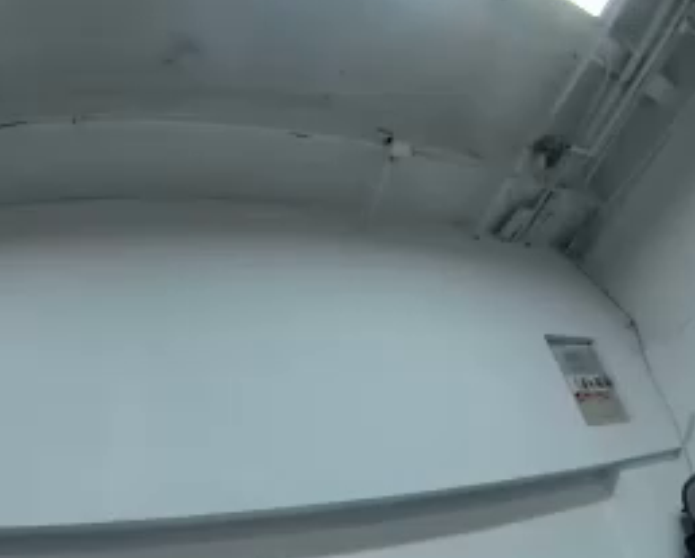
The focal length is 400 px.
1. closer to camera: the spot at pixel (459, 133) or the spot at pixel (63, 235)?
the spot at pixel (63, 235)
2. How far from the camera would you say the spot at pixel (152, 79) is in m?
1.81 metres
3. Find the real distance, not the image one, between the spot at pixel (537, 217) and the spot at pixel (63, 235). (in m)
2.73 metres
